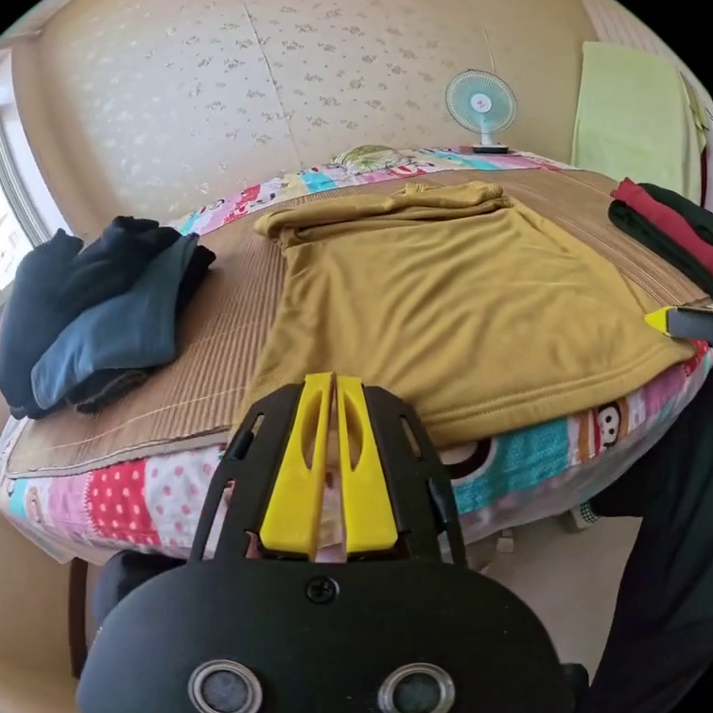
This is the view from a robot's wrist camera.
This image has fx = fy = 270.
**Question:** Distance from camera: which is greater, the mustard-yellow long-sleeve shirt @ (453, 297) or pixel (284, 573)? Reply in plain English.
**Answer:** The mustard-yellow long-sleeve shirt @ (453, 297), by depth.

**Question:** Checking: how far is pixel (558, 396) from my camera right now? Roughly is fine. Reply in plain English.
**Answer:** Close to 19 cm.

**Question:** Who is nearer to the camera, pixel (95, 371) or pixel (178, 522)? Reply in plain English.
**Answer:** Pixel (178, 522) is the nearer one.

**Question:** For this image, determine the depth of pixel (235, 225). Roughly is fine. Reply in plain English.
**Answer:** That's 81 cm.

**Question:** Kindly provide the distance between the mustard-yellow long-sleeve shirt @ (453, 297) and pixel (558, 396). Roughly is fine. Reply in plain English.
**Answer:** They're about 15 cm apart.

**Question:** In three-dimensional space, how far apart are pixel (95, 371) and pixel (235, 225)? Roughly is fine. Reply in plain English.
**Answer:** Roughly 73 cm in a straight line.

**Question:** Camera distance of pixel (247, 332)? Roughly is fine. Reply in plain English.
**Answer:** That's 32 cm.

**Question:** What is the depth value of pixel (299, 244)? Roughly is fine. Reply in plain English.
**Answer:** It's roughly 46 cm from the lens.

